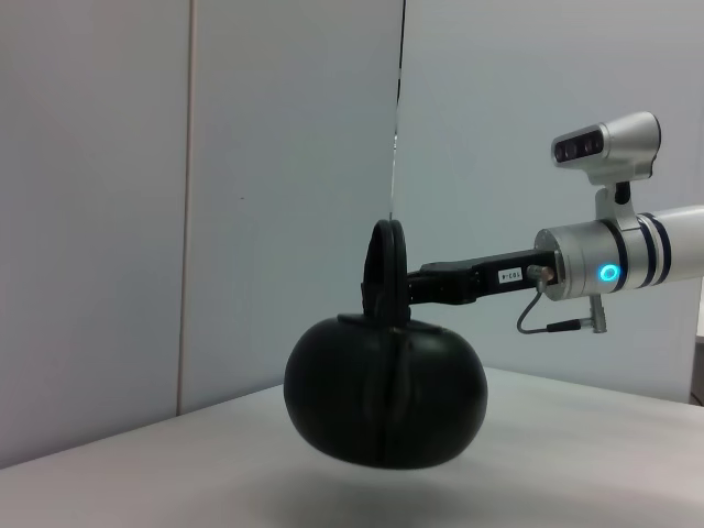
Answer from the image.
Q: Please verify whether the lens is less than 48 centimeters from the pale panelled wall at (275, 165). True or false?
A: false
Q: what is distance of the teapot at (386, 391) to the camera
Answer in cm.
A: 37.8 centimeters
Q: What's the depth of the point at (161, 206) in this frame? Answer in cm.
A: 59.7 centimeters
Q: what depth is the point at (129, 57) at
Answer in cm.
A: 55.2 centimeters
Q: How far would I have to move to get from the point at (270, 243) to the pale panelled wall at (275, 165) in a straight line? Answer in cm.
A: 8.5 centimeters
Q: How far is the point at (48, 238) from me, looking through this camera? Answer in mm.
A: 510 millimeters
